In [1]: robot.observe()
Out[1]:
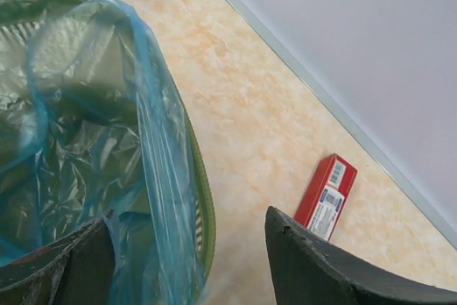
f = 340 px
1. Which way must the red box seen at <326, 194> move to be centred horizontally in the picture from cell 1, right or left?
Left
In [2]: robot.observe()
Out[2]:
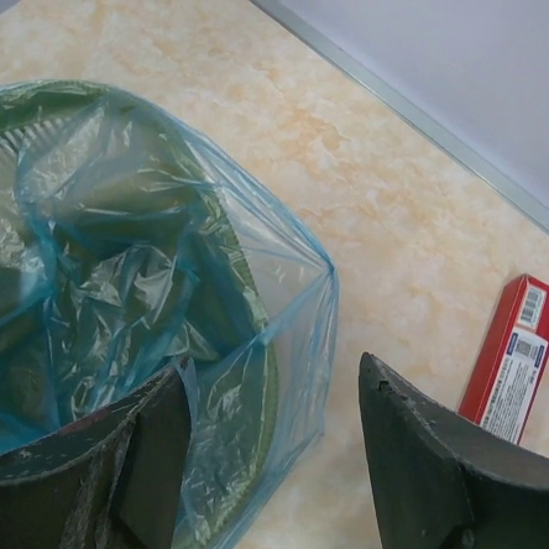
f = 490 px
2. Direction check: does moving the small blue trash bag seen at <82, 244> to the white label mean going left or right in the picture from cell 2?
Right
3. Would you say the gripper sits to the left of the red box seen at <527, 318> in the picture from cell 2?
Yes
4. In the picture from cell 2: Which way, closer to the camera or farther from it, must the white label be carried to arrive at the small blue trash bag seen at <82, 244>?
Closer
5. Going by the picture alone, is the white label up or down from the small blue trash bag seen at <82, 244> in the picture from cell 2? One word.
Down
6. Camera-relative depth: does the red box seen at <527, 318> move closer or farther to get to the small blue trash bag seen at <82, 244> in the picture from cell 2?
Closer
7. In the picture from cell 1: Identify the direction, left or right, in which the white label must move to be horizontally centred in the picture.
Left
